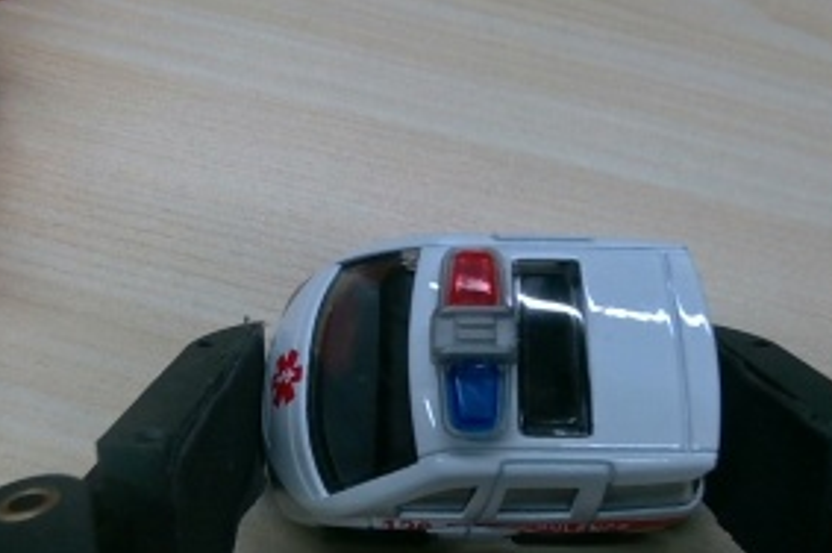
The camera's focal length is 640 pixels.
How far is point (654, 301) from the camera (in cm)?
7.2
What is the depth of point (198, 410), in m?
0.068
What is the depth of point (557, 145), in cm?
13.3
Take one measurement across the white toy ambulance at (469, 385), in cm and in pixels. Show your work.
True size: about 5.2 cm
Endpoints: (271, 385), (718, 385)
Apparent size = 718 - 271 = 447 px
